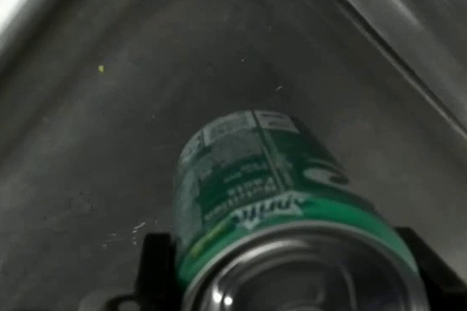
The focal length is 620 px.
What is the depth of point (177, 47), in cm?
35.6
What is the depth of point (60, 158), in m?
0.389
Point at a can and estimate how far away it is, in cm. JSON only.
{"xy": [299, 281], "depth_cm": 13.5}
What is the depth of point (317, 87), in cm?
36.8
